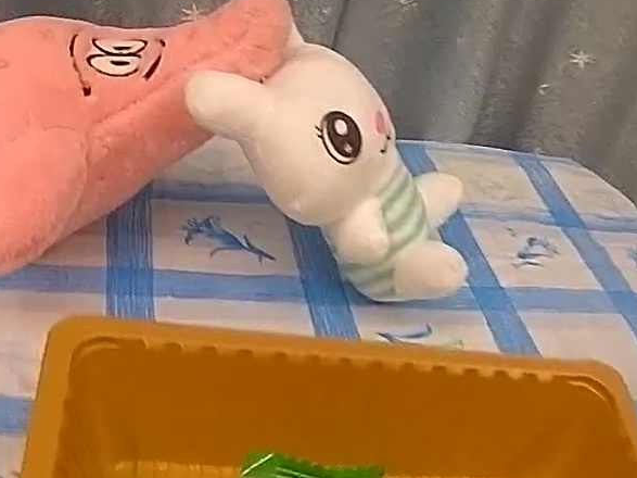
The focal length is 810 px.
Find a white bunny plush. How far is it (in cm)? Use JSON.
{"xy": [314, 128], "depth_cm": 41.3}
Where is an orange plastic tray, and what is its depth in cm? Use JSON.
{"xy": [531, 462], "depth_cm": 39.5}
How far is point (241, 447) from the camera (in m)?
0.369
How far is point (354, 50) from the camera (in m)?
0.670
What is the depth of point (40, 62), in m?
0.409
